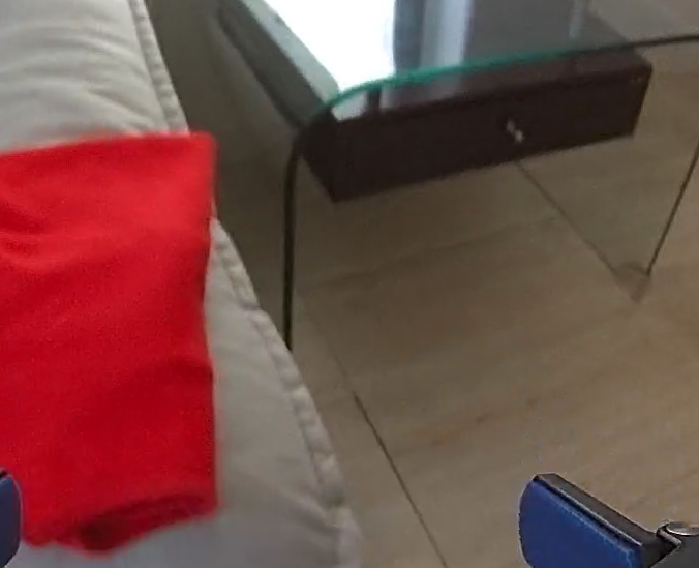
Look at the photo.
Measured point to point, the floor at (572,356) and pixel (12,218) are 28.5 in apart.
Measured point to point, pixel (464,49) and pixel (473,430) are 16.8 in apart.
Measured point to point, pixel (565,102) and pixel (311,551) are 22.8 in apart.
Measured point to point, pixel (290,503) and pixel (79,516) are 3.9 in apart.
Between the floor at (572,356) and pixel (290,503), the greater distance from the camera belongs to the floor at (572,356).
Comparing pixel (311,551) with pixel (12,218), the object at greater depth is pixel (12,218).
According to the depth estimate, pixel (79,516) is 12.1 in from the camera.
